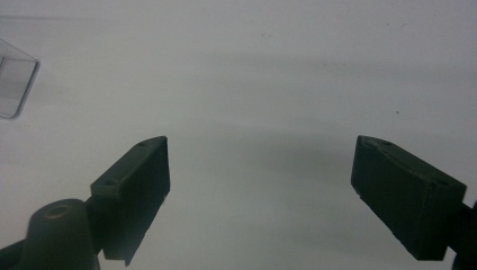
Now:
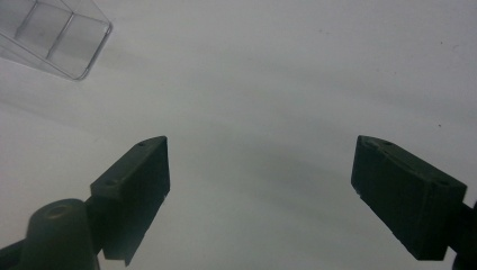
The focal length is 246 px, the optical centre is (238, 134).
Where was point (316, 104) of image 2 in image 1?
[268, 108]
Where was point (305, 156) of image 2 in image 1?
[262, 165]
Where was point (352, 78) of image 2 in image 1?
[301, 76]
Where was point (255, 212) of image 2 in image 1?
[219, 229]
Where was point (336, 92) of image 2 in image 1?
[287, 93]
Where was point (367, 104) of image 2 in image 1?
[319, 100]
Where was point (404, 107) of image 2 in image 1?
[358, 97]
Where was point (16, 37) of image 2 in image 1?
out of view
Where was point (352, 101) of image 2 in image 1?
[304, 100]
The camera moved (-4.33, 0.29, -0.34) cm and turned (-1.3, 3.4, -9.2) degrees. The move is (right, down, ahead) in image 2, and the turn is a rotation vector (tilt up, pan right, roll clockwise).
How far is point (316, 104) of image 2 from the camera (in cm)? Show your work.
Match in image 1: (268, 108)
Lens distortion: small
With the camera's turn undone = (268, 108) rotated by (1.3, -3.4, 9.2) degrees = (258, 106)
Parallax in x = 258 − 316 = -58 px
Pixels from centre = 258 − 238 = 20 px
Depth = (focal length × move right − pixels from centre × move ahead) / parallax = (246 × (-4.33) − 20 × (-0.34)) / (-58) = (-1065.18 − (-6.8)) / (-58) = -1058.38 / (-58) = 18.2 cm
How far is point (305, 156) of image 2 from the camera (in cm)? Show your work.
Match in image 1: (262, 165)
Lens distortion: small
With the camera's turn undone = (262, 165) rotated by (1.3, -3.4, 9.2) degrees = (243, 162)
Parallax in x = 243 − 305 = -62 px
Pixels from centre = 243 − 238 = 5 px
Depth = (focal length × move right − pixels from centre × move ahead) / parallax = (246 × (-4.33) − 5 × (-0.34)) / (-62) = (-1065.18 − (-1.7)) / (-62) = -1063.48 / (-62) = 17.2 cm
